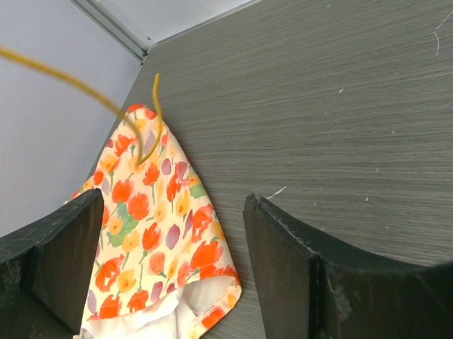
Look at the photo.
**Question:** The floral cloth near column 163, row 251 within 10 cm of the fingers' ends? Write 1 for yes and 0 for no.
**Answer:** 0

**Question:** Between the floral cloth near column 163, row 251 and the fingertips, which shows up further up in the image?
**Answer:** the fingertips

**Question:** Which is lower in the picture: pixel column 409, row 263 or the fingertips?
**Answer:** pixel column 409, row 263

